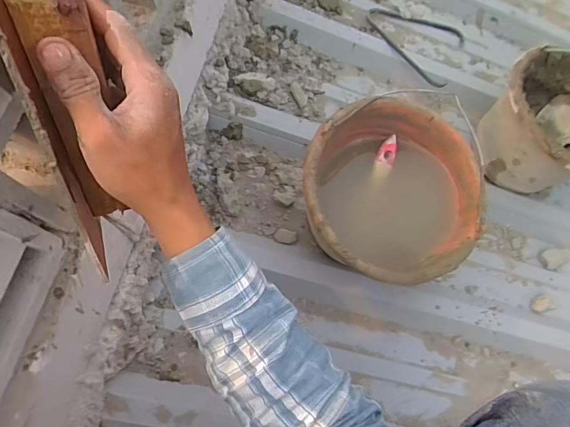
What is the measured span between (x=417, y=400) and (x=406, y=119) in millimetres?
418

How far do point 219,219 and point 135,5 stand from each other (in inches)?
11.48

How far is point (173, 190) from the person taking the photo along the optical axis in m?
0.275

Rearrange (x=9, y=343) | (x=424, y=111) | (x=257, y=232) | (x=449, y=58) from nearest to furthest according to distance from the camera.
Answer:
(x=9, y=343), (x=424, y=111), (x=257, y=232), (x=449, y=58)

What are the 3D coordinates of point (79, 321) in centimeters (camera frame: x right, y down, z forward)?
(-21.1, 11.1, 43.0)

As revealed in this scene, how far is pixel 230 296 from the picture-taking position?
0.973 feet

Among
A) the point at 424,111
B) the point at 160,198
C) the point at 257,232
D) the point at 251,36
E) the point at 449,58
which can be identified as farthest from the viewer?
the point at 449,58

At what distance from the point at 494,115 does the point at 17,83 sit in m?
0.667

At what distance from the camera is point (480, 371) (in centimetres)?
63.2

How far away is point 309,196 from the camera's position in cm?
46.7

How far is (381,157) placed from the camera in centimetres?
57.4

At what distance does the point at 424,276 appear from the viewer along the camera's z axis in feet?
1.511

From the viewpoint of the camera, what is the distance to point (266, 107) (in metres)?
0.638

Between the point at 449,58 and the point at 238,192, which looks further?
the point at 449,58

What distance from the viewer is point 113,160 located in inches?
9.77

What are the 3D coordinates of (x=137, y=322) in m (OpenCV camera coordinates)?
(-0.185, 0.138, 0.524)

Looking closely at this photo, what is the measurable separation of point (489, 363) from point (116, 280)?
577 mm

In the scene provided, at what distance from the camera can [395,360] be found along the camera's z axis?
0.609 m

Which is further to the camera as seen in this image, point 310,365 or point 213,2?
point 213,2

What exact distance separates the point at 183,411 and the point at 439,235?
1.297 ft

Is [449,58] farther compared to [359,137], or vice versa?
[449,58]

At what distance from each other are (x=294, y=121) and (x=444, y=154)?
237 millimetres

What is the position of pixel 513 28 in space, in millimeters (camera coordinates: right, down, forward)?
(484, -392, 828)
